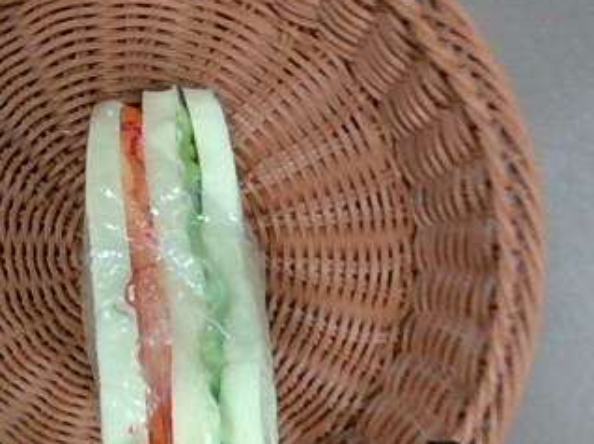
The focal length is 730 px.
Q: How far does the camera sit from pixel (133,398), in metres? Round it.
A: I'd estimate 0.19 metres.
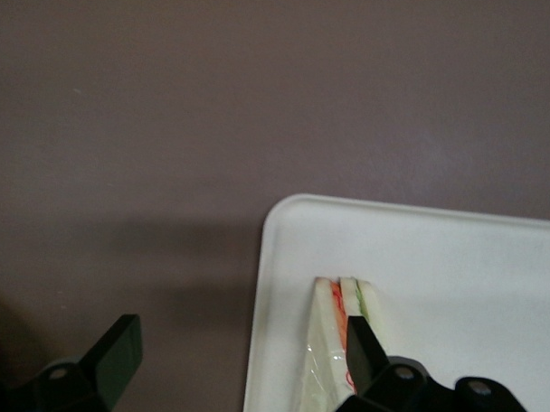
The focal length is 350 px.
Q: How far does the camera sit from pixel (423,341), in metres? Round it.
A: I'd estimate 0.30 metres.
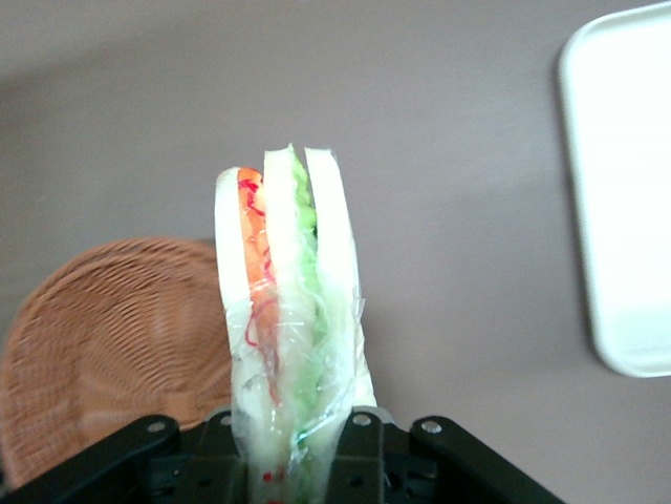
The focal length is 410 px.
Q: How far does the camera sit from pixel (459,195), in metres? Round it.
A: I'd estimate 0.32 metres.
